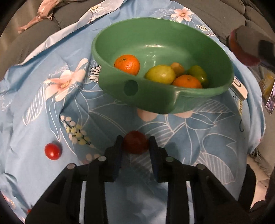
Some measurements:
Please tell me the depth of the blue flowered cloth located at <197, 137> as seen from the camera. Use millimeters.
124 millimeters
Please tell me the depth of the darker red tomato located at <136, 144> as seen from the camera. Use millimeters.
108 millimeters
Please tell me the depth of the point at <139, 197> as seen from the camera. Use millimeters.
76 millimeters
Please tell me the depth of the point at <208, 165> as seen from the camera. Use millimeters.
105 millimeters
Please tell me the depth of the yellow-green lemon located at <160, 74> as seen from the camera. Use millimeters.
138 millimeters
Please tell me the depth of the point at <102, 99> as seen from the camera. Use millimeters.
154 millimeters
